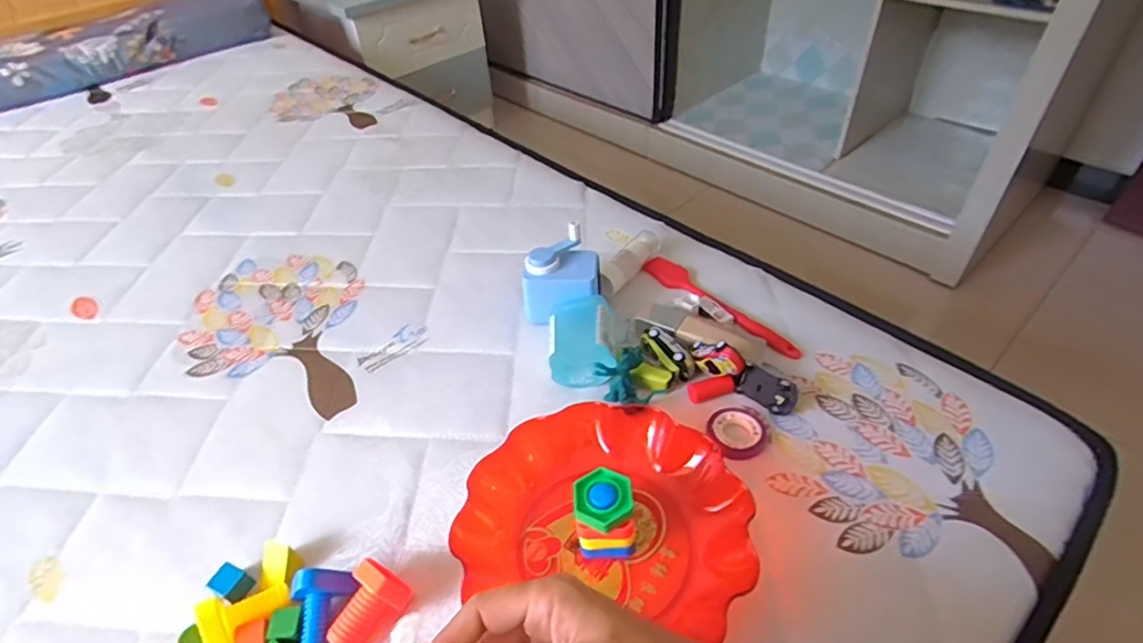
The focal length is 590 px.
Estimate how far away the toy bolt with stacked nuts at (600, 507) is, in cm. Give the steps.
Edges: (604, 467), (604, 558)
Real size ~ 6.9 cm
Size in the image = 558 - 467 = 91 px
Distance from the camera = focal length * real size / size in the image = 590 * 6.9 / 91 = 44.7 cm
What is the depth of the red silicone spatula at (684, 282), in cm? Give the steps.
Edges: (645, 262), (802, 353)
Real size ~ 19.9 cm
Size in the image = sqrt((802 - 645)**2 + (353 - 262)**2) = 181 px
Distance from the camera = focal length * real size / size in the image = 590 * 19.9 / 181 = 64.9 cm
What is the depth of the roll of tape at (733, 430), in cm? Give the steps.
Edges: (705, 432), (769, 433)
Real size ~ 5.6 cm
Size in the image = sqrt((769 - 705)**2 + (433 - 432)**2) = 64 px
Distance from the camera = focal length * real size / size in the image = 590 * 5.6 / 64 = 51.6 cm
